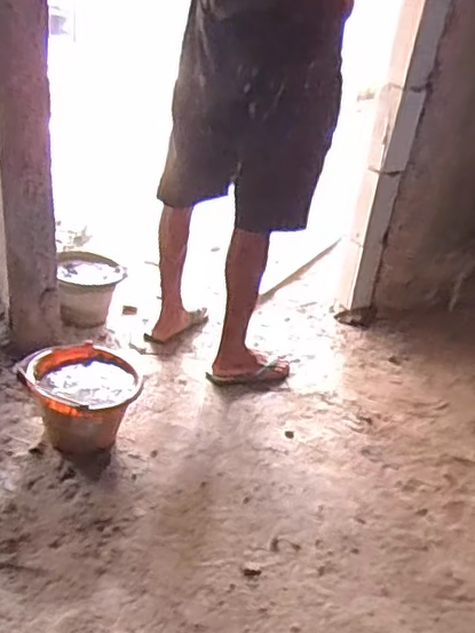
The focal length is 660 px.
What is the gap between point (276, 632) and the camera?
1.025 m

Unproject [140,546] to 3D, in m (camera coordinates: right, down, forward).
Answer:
(-0.175, 0.419, 1.134)

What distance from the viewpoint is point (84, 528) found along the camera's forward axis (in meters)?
1.144

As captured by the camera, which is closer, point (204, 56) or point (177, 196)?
point (204, 56)

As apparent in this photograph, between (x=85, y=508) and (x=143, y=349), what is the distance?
644 millimetres

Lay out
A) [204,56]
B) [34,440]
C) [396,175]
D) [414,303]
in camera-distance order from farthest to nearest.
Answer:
1. [414,303]
2. [396,175]
3. [204,56]
4. [34,440]

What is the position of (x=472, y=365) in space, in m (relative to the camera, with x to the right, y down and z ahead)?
(0.629, 0.150, 1.914)

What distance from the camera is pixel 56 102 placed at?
1.750 metres

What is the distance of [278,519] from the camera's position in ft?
4.118

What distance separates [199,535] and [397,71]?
1241 millimetres

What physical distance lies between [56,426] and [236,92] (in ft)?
2.563

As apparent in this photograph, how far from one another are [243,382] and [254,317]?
17.61 inches

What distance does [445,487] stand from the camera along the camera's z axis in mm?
1432

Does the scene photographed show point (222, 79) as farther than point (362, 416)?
No

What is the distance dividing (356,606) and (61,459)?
64.0cm

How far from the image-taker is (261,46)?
1426mm

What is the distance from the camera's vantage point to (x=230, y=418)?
1535mm

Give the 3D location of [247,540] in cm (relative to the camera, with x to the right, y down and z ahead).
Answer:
(2.0, 41.9, 118.9)

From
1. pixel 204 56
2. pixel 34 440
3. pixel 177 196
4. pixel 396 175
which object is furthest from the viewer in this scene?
pixel 396 175

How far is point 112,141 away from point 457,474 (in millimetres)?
1261

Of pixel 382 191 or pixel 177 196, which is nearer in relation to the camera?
pixel 177 196

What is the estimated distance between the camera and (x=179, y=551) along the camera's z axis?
1.141 m

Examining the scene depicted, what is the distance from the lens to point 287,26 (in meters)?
1.428
